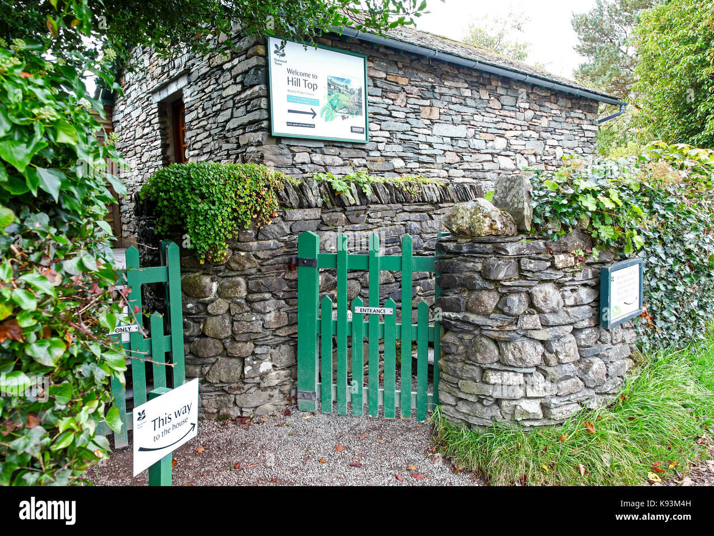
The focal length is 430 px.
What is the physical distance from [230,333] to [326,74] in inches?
143

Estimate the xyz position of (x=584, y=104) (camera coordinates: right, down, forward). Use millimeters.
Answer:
(4573, -3286, 8578)

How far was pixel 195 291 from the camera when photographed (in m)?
3.34

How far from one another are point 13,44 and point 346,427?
2.98m

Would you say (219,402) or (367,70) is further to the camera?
(367,70)

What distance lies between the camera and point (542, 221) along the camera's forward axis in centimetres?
293

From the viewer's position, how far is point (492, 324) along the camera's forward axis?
9.31 ft

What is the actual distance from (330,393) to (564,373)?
1756 millimetres

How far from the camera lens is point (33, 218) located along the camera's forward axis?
4.22ft

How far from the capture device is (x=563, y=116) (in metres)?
8.30

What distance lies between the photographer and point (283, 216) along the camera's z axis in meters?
3.61

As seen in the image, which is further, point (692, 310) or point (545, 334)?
point (692, 310)

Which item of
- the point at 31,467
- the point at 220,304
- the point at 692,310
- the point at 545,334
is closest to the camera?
the point at 31,467

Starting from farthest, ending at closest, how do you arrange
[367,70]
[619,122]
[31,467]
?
[619,122] > [367,70] > [31,467]

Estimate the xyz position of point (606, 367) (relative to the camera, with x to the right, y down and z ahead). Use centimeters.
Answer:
(181, 72, 310)

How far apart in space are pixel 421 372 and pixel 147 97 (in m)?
7.03

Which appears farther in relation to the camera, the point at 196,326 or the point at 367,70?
the point at 367,70

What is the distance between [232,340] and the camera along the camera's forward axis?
3421 mm

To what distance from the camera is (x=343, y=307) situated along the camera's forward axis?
3390 mm

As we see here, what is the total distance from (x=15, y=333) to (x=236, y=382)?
2395 millimetres

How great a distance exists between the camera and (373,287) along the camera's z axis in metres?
3.33

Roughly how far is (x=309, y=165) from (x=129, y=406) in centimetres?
332

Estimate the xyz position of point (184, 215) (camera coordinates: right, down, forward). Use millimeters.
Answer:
(-1305, -395, 3216)
